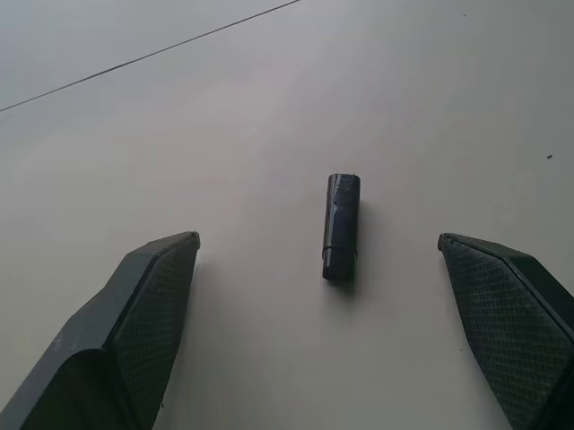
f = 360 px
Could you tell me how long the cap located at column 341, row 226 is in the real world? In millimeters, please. around 31 mm
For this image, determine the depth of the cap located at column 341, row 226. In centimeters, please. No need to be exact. That's 10 cm.
